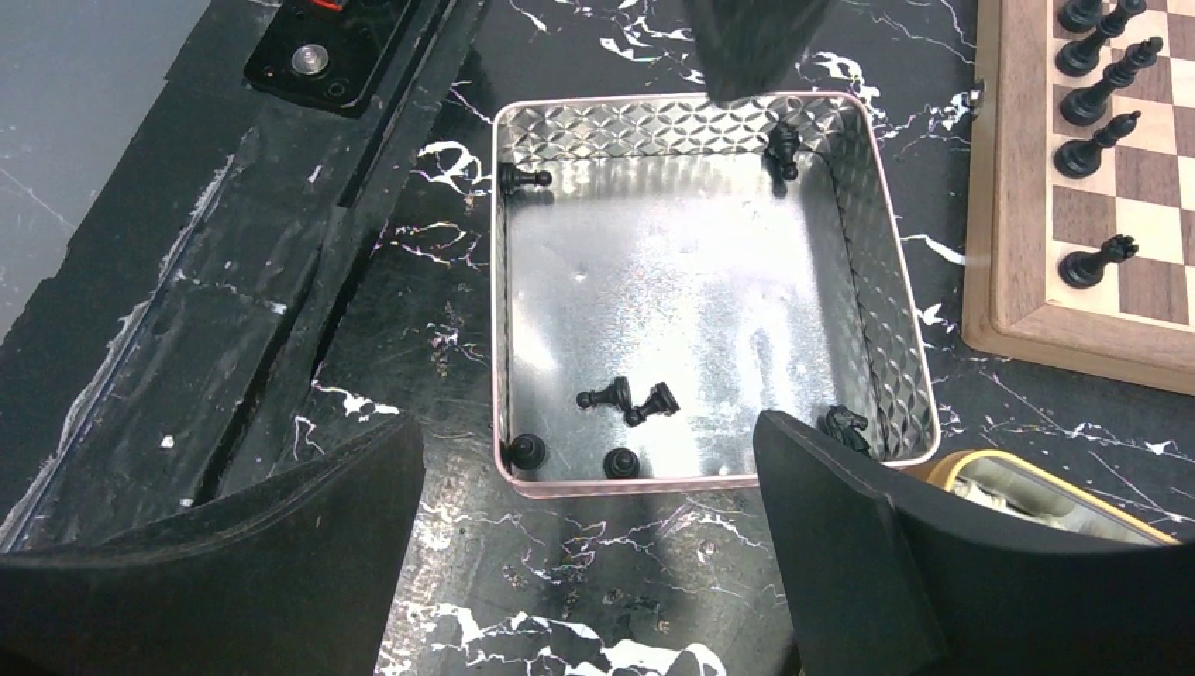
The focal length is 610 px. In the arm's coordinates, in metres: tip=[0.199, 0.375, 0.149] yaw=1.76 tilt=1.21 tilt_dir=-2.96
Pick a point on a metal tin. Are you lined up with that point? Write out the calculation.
Metal tin: at (699, 275)
Going straight down, the gripper lands at: (580, 482)
Offset right in the picture: about 0.058 m
Offset up in the picture: about 0.099 m
Picture right, in the arm's axes = (cos(yaw), sin(yaw)) = (cos(1.76), sin(1.76)) = (-0.188, 0.982)
Picture up, in the arm's axes = (-sin(yaw), cos(yaw)) = (-0.982, -0.188)
Move = offset right * picture right + offset up * picture up = 0.058 * (-0.188, 0.982) + 0.099 * (-0.982, -0.188) = (-0.108, 0.038) m
Goal = tip + move = (0.199, 0.375) + (-0.108, 0.038) = (0.091, 0.413) m
Distance to move = sqrt((-0.108)^2 + 0.038^2) = 0.114 m
Lined up (within 0.02 m)? 0.114 >= 0.02, so no
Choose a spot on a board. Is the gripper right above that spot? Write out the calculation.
Board: at (1109, 330)
Going straight down, the gripper lands at: (580, 482)
Offset right in the picture: about 0.236 m
Offset up in the picture: about 0.063 m
Picture right, in the arm's axes = (cos(yaw), sin(yaw)) = (cos(1.76), sin(1.76)) = (-0.188, 0.982)
Picture up, in the arm's axes = (-sin(yaw), cos(yaw)) = (-0.982, -0.188)
Move = offset right * picture right + offset up * picture up = 0.236 * (-0.188, 0.982) + 0.063 * (-0.982, -0.188) = (-0.106, 0.220) m
Goal = tip + move = (0.199, 0.375) + (-0.106, 0.220) = (0.093, 0.595) m
Distance to move = sqrt((-0.106)^2 + 0.220^2) = 0.244 m
Lined up (within 0.02 m)? 0.244 >= 0.02, so no
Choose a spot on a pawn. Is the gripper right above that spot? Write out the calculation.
Pawn: at (1077, 155)
Going straight down, the gripper lands at: (580, 482)
Offset right in the picture: about 0.235 m
Offset up in the picture: about 0.147 m
Picture right, in the arm's axes = (cos(yaw), sin(yaw)) = (cos(1.76), sin(1.76)) = (-0.188, 0.982)
Picture up, in the arm's axes = (-sin(yaw), cos(yaw)) = (-0.982, -0.188)
Move = offset right * picture right + offset up * picture up = 0.235 * (-0.188, 0.982) + 0.147 * (-0.982, -0.188) = (-0.189, 0.203) m
Goal = tip + move = (0.199, 0.375) + (-0.189, 0.203) = (0.010, 0.578) m
Distance to move = sqrt((-0.189)^2 + 0.203^2) = 0.277 m
Lined up (within 0.02 m)? 0.277 >= 0.02, so no
